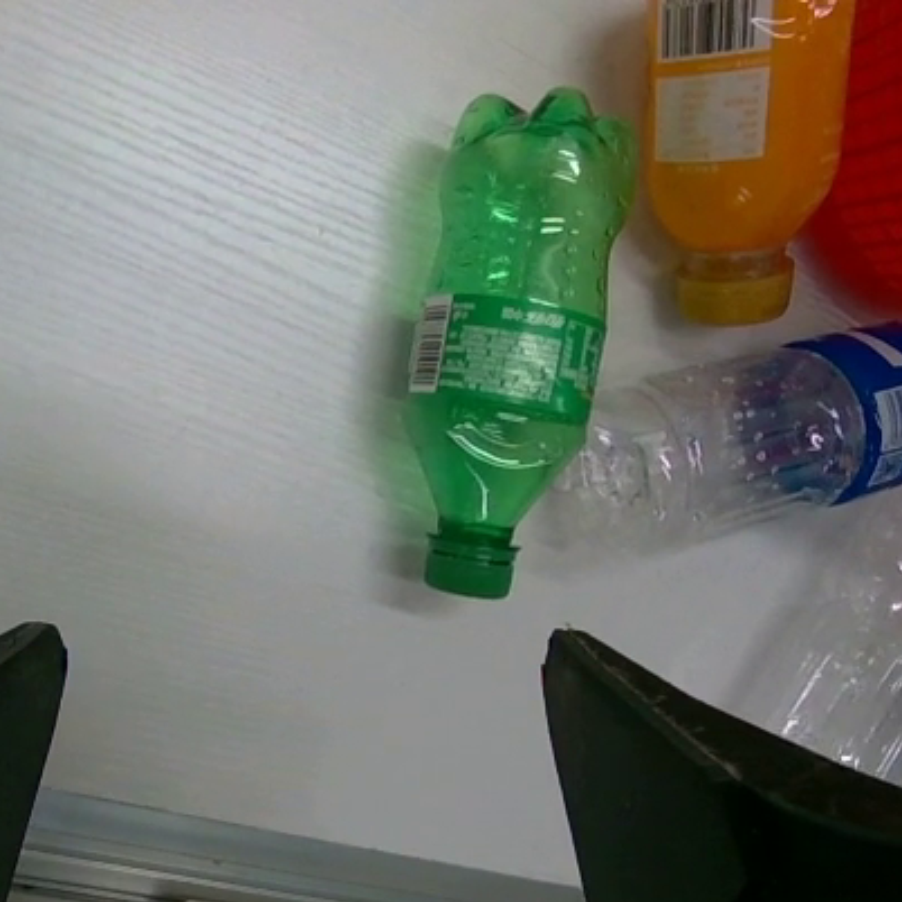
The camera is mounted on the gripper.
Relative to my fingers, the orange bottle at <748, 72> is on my right.
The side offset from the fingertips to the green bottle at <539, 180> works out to 67 mm to the right.
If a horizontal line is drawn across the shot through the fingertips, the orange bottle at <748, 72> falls above it.
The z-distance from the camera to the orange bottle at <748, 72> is 269 mm.
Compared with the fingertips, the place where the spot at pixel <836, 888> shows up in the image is lower.
